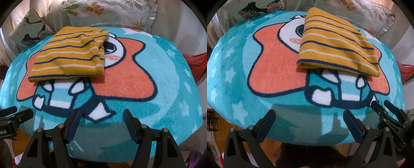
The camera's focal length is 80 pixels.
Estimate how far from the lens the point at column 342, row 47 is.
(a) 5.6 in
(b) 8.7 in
(a) 5.6 in
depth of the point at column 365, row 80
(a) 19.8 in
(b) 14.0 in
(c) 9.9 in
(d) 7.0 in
(d) 7.0 in
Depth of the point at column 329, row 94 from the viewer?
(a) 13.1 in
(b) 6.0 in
(b) 6.0 in
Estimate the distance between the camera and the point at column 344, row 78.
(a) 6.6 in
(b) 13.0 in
(a) 6.6 in
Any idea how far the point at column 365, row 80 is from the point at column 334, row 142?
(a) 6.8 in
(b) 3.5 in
(a) 6.8 in
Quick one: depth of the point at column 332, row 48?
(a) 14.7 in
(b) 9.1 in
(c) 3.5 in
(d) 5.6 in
(d) 5.6 in
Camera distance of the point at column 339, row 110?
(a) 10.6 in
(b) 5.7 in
(b) 5.7 in
